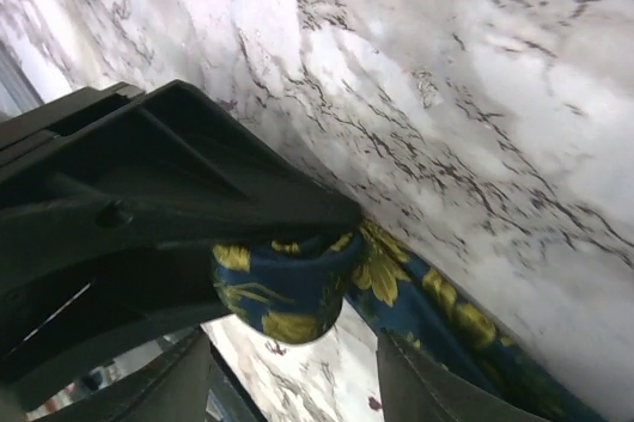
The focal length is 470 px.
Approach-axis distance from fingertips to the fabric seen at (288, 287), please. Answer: 0.6 inches
